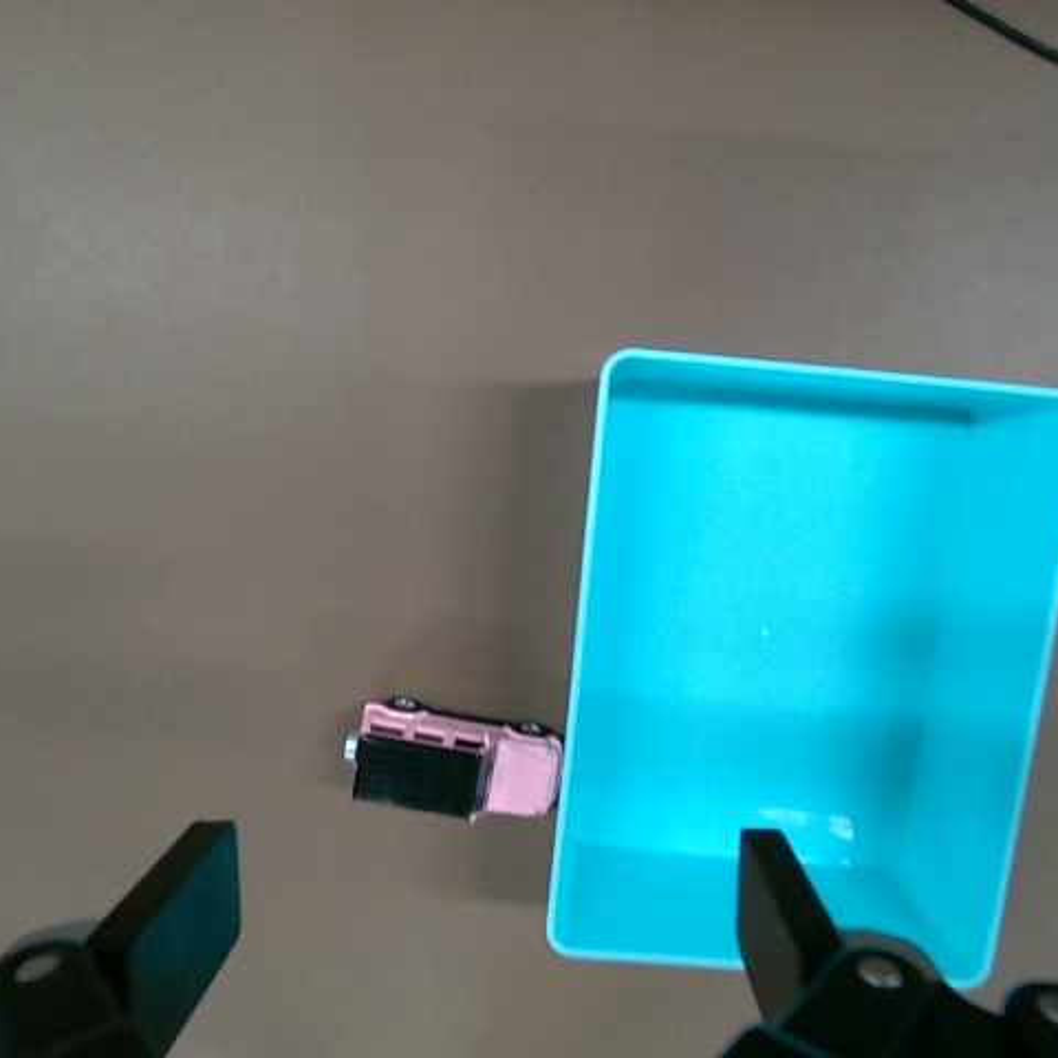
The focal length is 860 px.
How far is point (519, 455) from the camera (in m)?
0.49
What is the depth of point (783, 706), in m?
0.50
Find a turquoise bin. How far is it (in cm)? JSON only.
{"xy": [827, 549], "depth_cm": 48.7}
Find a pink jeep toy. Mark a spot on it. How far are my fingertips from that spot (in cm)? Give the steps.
Where the fingertips would meet: at (495, 842), depth: about 16.4 cm
Pink jeep toy: at (422, 759), depth: about 45.4 cm
Ahead = object depth - fingertip depth = 45.4 - 16.4 = 29.0 cm
Right of the fingertips: about -5.8 cm
Down from the fingertips: about 6.1 cm
Straight-line distance = sqrt(ahead^2 + right^2 + down^2) = sqrt(29.0^2 + (-5.8)^2 + 6.1^2) = 30.2 cm
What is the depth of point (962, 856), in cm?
44.9
